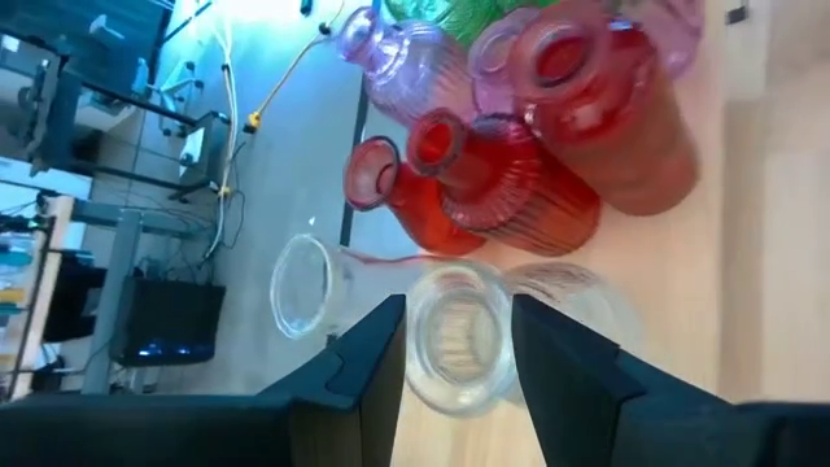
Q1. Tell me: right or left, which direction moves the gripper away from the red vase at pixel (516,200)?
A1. left

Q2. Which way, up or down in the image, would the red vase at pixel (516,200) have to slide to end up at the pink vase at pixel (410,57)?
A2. up

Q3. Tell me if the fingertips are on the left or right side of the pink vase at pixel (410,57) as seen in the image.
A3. right

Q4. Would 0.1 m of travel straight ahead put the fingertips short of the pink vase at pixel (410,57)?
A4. Yep.

